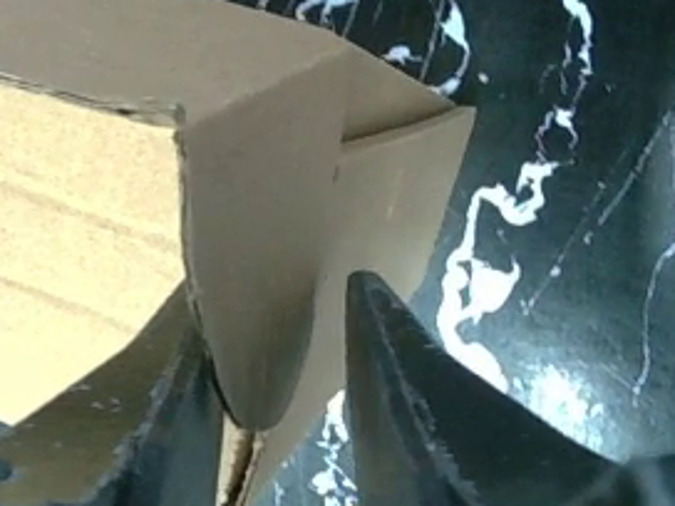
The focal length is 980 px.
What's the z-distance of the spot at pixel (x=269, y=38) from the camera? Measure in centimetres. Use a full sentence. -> The estimated depth of the spot at pixel (x=269, y=38) from the camera is 14.1 cm.
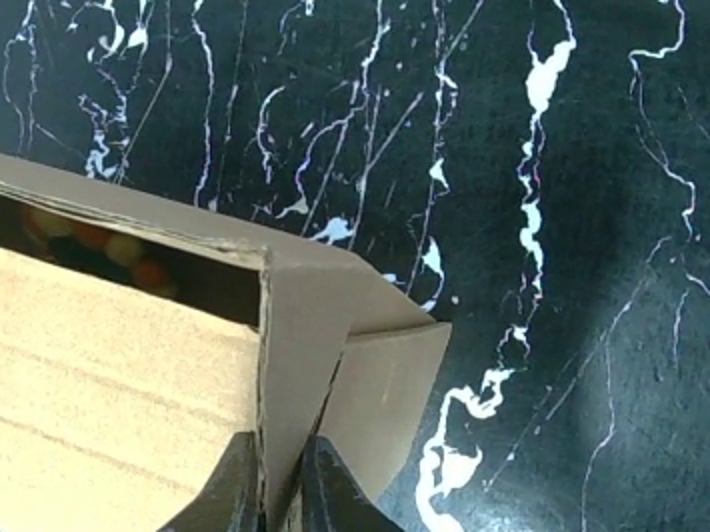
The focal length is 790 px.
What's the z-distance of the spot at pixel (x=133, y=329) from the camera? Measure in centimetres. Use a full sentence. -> The estimated depth of the spot at pixel (x=133, y=329) from the camera is 15.2 cm.
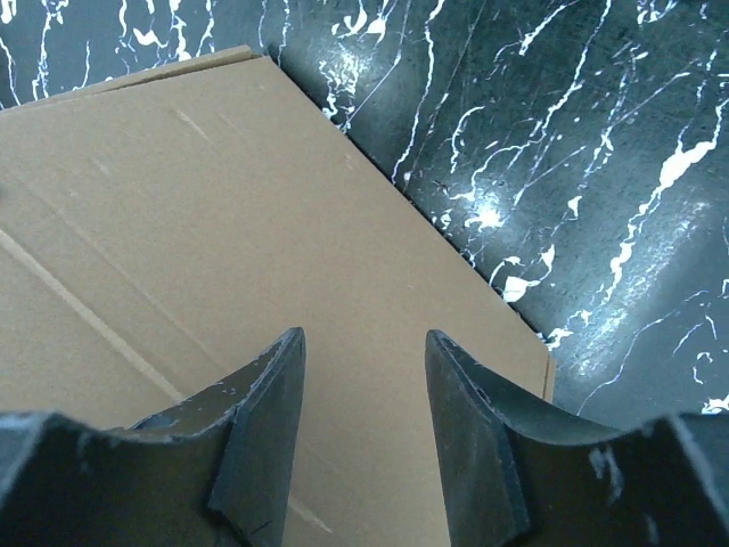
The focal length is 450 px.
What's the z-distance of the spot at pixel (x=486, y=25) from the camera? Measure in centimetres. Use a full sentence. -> The estimated depth of the spot at pixel (x=486, y=25) from the camera is 22.7 cm.
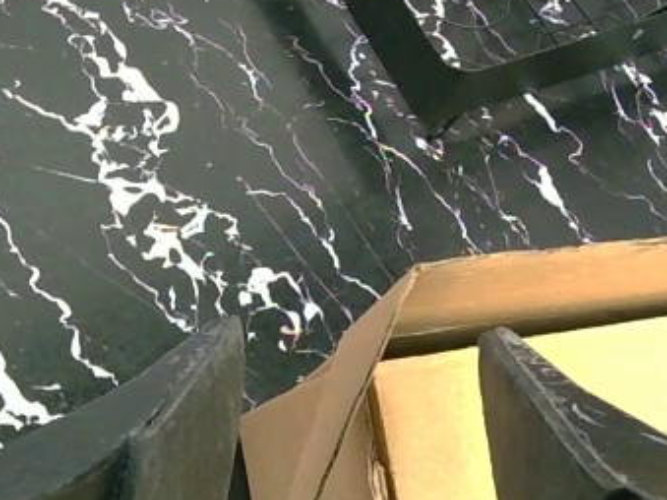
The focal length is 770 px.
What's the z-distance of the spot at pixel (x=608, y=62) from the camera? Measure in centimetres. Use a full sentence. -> The estimated depth of the spot at pixel (x=608, y=62) from the camera is 49.1 cm.
